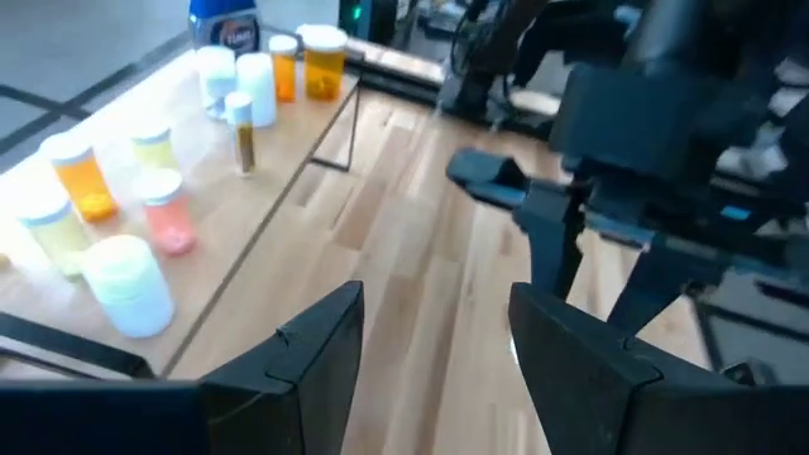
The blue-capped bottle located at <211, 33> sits 421 millimetres from the gripper's fingertips.
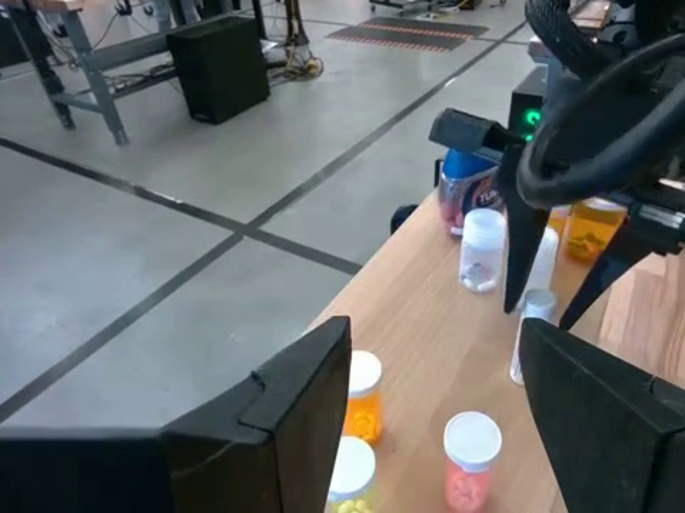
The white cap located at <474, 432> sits 122 millimetres from the gripper's fingertips.
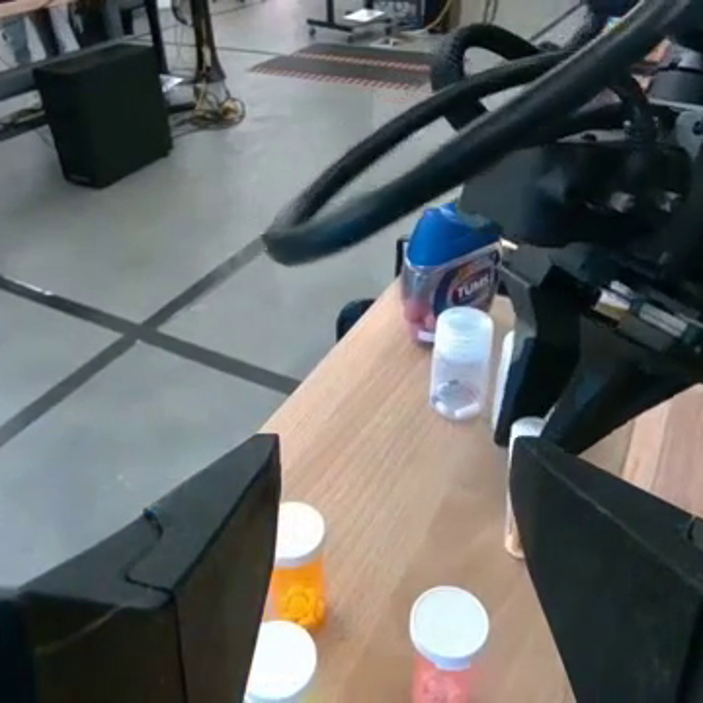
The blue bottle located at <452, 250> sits 303 millimetres from the gripper's fingertips.
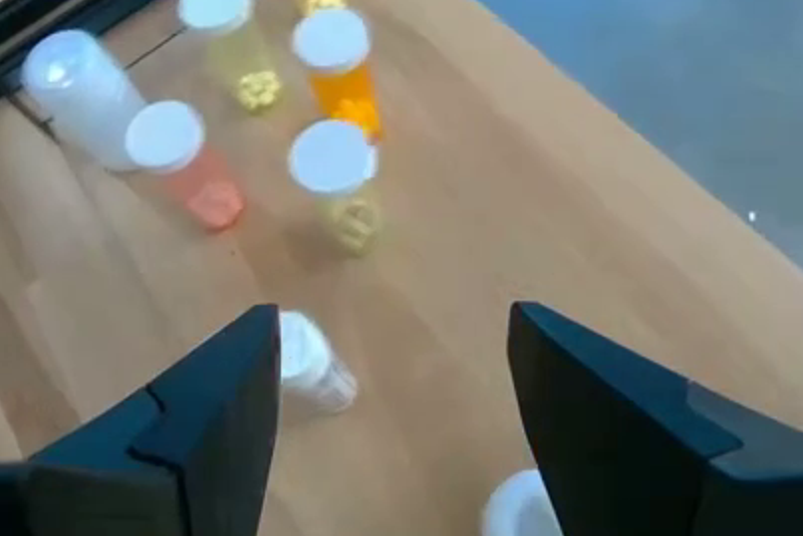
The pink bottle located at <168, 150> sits 138 millimetres from the gripper's fingertips.
